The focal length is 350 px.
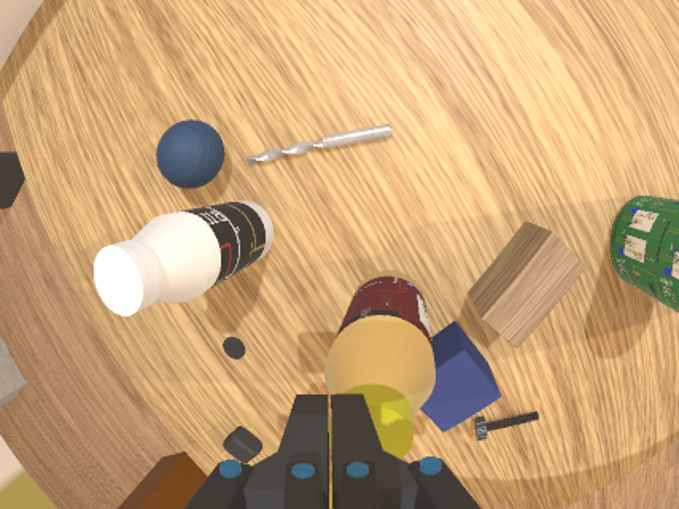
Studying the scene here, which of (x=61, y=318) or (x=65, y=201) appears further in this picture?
(x=61, y=318)

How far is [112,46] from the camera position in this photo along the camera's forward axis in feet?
0.752

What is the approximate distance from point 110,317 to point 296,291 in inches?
7.98

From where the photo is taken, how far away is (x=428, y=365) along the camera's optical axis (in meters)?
0.138

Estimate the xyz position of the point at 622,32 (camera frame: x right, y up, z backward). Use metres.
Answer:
(0.211, 0.164, -0.160)

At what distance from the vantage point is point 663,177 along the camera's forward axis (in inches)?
7.00

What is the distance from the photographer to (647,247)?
15.0 cm

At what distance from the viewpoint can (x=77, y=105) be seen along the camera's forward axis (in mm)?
248

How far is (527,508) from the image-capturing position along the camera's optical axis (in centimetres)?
25.7

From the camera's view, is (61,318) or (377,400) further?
(61,318)

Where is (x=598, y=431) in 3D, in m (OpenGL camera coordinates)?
(0.238, -0.158, -0.227)

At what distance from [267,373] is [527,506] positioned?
0.985 feet

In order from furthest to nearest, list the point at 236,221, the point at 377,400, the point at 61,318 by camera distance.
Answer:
the point at 61,318 → the point at 236,221 → the point at 377,400

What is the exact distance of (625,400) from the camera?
0.217 meters

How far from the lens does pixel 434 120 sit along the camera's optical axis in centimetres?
20.5

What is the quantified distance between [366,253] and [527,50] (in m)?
0.180

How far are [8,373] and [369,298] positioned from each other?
2705 millimetres
